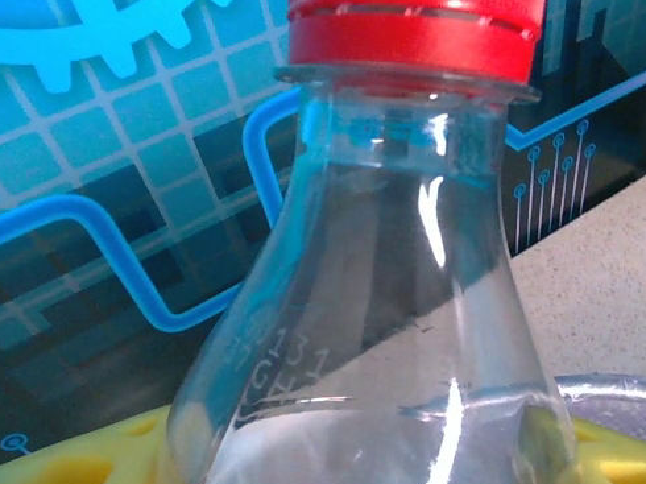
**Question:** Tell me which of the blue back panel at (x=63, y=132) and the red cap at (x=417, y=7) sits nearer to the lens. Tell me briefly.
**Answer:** The red cap.

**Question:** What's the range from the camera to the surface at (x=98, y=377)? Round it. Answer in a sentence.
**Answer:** That's 41 cm.

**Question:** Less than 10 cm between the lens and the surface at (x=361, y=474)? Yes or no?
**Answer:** yes

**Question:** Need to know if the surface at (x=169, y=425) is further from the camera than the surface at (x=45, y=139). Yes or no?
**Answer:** no

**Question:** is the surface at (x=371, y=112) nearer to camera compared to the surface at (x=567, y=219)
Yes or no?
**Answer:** yes

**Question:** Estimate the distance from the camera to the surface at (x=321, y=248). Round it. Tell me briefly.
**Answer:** Depth: 7 cm.

